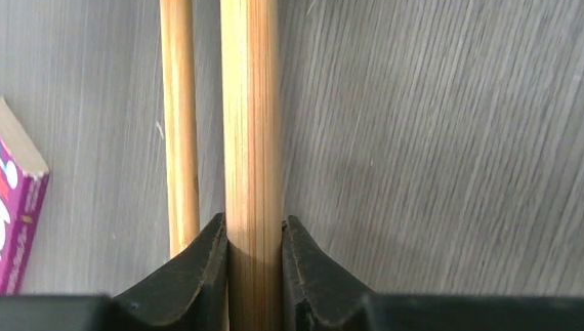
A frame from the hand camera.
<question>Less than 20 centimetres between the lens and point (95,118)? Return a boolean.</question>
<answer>false</answer>
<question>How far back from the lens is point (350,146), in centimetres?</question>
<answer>20.3 centimetres or so.</answer>
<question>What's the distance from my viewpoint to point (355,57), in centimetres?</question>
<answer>It's about 19.9 centimetres away.</answer>
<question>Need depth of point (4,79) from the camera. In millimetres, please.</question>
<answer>Somewhere near 439 millimetres.</answer>
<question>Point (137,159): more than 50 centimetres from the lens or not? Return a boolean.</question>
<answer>false</answer>
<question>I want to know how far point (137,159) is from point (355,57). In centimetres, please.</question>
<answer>Around 17.7 centimetres.</answer>
